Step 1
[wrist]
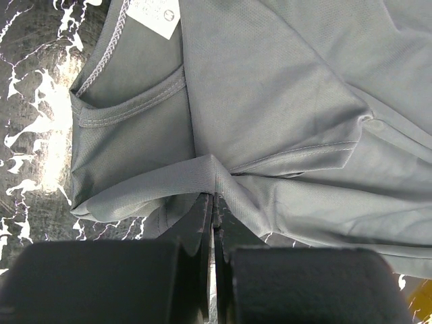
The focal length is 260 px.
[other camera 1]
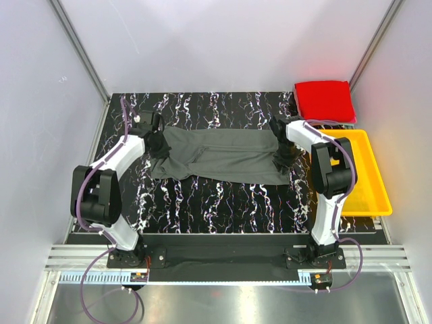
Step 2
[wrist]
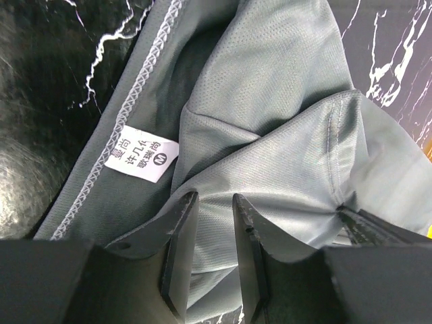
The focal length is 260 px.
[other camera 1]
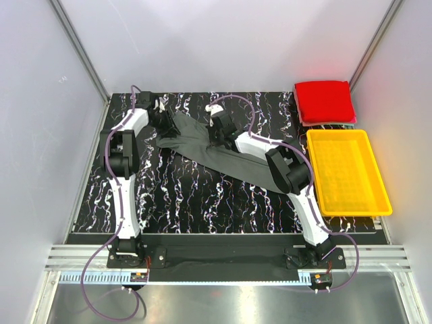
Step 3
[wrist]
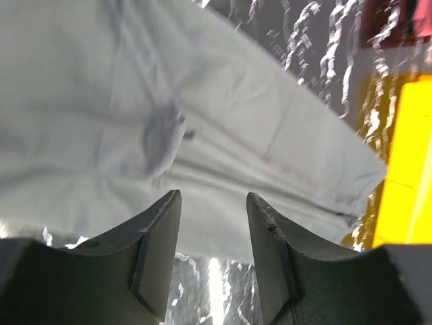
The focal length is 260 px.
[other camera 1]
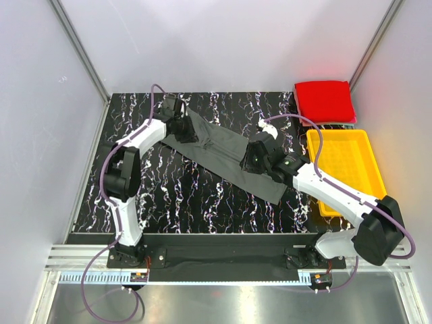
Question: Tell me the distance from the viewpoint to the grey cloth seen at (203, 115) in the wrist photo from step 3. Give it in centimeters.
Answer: 24.8 centimeters

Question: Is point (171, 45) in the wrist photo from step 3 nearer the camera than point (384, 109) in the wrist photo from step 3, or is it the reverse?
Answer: point (171, 45) in the wrist photo from step 3

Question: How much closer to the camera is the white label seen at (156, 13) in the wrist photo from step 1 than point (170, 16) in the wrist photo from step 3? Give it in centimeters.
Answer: 4.1 centimeters

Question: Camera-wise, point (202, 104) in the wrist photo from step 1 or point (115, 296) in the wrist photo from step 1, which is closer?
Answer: point (115, 296) in the wrist photo from step 1

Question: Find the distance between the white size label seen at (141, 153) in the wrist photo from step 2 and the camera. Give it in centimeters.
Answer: 12.4 centimeters

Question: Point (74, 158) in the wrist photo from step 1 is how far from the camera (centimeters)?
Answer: 18.8 centimeters

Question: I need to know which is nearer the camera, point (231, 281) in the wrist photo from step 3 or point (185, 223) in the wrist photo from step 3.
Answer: point (185, 223) in the wrist photo from step 3

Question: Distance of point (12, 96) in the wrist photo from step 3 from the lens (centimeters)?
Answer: 16.8 centimeters

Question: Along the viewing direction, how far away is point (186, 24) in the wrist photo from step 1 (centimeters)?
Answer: 17.4 centimeters

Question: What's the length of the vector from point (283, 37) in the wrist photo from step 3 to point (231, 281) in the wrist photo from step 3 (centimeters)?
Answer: 29.3 centimeters

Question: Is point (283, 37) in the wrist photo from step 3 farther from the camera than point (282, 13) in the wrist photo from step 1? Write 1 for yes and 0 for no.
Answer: 1

